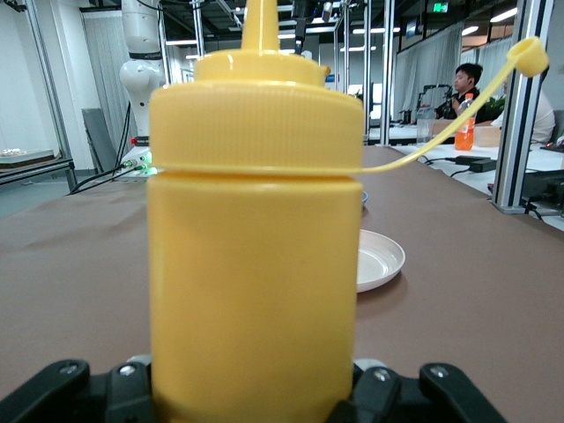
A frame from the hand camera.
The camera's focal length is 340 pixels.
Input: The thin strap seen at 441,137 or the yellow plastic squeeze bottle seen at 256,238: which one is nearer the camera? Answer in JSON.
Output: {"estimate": "yellow plastic squeeze bottle"}
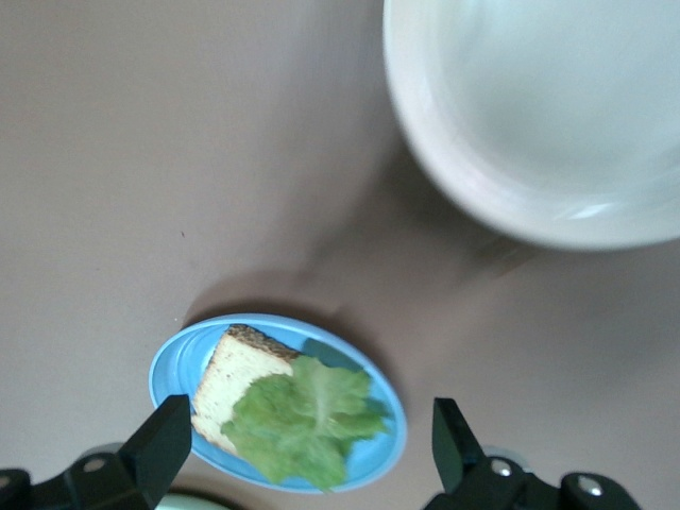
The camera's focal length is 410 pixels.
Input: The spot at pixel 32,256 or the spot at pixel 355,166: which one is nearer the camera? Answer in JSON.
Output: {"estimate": "spot at pixel 355,166"}
